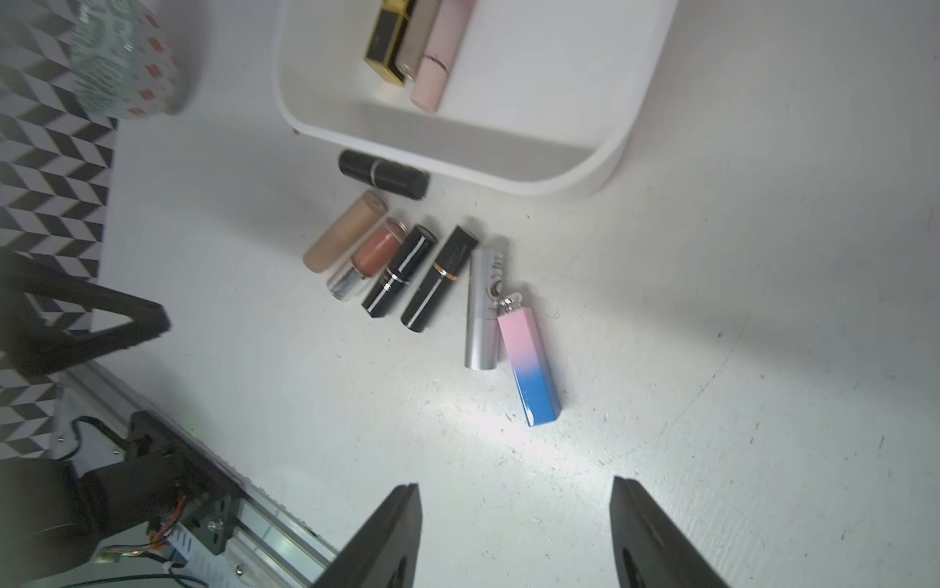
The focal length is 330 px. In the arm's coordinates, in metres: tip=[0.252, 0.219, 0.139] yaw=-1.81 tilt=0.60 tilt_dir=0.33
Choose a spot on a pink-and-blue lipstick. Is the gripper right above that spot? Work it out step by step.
Pink-and-blue lipstick: at (529, 372)
Going straight down, the gripper lands at: (564, 395)
Gap right in the image ≈ -0.019 m
Gap up in the image ≈ 0.016 m
Image right, in the arm's axes = (cos(yaw), sin(yaw)) = (cos(-1.81), sin(-1.81)) = (-0.237, -0.972)
Image up, in the arm's axes = (-sin(yaw), cos(yaw)) = (0.972, -0.237)
Move = gap right × image right + gap up × image up = -0.019 × (-0.237, -0.972) + 0.016 × (0.972, -0.237) = (0.020, 0.015) m
Goal = tip + move = (0.252, 0.219) + (0.020, 0.015) = (0.272, 0.234) m
Length of the move = √(0.020² + 0.015²) = 0.025 m
Lined up (within 0.02 m)? 0.025 ≥ 0.02, so no
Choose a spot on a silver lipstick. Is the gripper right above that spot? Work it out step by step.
Silver lipstick: at (481, 316)
Going straight down, the gripper lands at: (564, 395)
Gap right in the image ≈ -0.052 m
Gap up in the image ≈ 0.048 m
Image right, in the arm's axes = (cos(yaw), sin(yaw)) = (cos(-1.81), sin(-1.81)) = (-0.237, -0.972)
Image up, in the arm's axes = (-sin(yaw), cos(yaw)) = (0.972, -0.237)
Move = gap right × image right + gap up × image up = -0.052 × (-0.237, -0.972) + 0.048 × (0.972, -0.237) = (0.059, 0.039) m
Goal = tip + move = (0.252, 0.219) + (0.059, 0.039) = (0.311, 0.258) m
Length of the move = √(0.059² + 0.039²) = 0.071 m
Lined up (within 0.02 m)? 0.071 ≥ 0.02, so no
